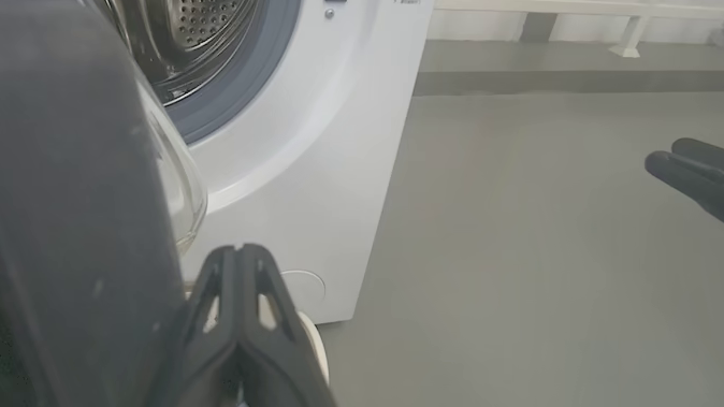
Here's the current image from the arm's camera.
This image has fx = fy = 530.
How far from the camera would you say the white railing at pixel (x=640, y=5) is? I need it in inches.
60.9
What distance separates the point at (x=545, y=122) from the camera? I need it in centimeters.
142.4
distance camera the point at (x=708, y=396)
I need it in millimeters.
788
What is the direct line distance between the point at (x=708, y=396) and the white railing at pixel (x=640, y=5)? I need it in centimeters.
112.7
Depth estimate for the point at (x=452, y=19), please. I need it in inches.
64.5
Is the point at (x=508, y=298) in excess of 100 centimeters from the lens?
no
